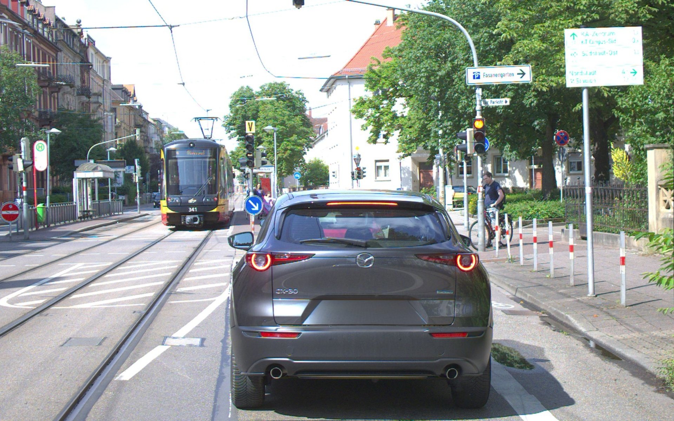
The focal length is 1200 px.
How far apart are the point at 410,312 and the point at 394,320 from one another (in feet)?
0.42

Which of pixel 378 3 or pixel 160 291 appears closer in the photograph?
pixel 160 291

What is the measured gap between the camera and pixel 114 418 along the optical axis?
318 inches

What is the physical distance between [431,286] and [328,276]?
0.67m

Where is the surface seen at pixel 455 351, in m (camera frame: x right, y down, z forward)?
(0.77, 0.92, 7.64)

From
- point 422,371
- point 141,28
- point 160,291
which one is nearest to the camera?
point 422,371

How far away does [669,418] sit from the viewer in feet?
27.5

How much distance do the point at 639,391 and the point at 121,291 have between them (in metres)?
10.2

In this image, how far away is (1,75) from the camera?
244 feet

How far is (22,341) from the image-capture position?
1215 cm

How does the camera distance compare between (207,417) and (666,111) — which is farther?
(666,111)

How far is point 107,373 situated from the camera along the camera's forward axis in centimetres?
1012

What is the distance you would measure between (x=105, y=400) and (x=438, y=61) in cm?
3930

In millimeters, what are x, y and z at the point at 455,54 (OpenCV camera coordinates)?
(4914, -6120, 48936)

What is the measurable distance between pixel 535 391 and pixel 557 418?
1173 mm

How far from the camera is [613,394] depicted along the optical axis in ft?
30.5

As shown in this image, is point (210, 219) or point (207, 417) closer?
point (207, 417)

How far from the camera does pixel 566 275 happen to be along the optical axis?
18933 millimetres

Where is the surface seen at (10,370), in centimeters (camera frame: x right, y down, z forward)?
(-276, 139, 1023)

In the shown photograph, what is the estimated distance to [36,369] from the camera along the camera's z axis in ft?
34.0

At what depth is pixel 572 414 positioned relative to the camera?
8485 mm

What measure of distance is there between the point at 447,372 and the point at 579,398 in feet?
6.39

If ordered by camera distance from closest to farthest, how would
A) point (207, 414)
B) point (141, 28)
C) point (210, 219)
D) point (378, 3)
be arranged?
point (207, 414)
point (378, 3)
point (141, 28)
point (210, 219)
